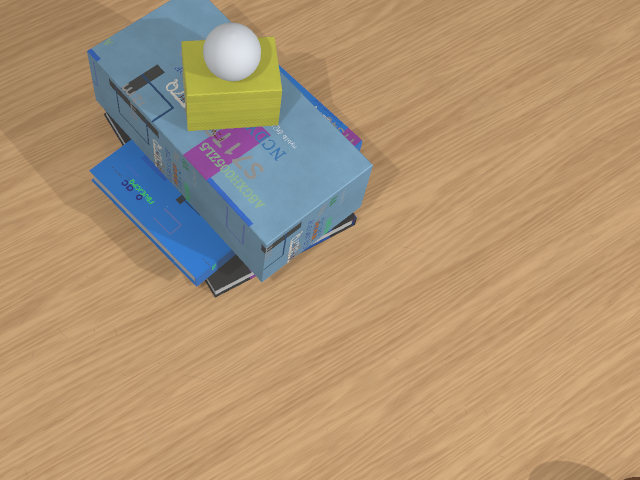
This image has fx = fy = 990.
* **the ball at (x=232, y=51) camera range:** 0.715 meters
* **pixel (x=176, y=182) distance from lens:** 0.836 meters
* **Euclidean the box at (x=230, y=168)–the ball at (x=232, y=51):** 0.101 meters
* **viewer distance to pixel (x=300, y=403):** 0.812 meters
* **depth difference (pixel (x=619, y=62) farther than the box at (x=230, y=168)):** 0.219 meters
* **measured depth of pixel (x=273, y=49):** 0.767 meters
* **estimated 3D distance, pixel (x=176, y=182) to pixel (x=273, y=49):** 0.148 meters
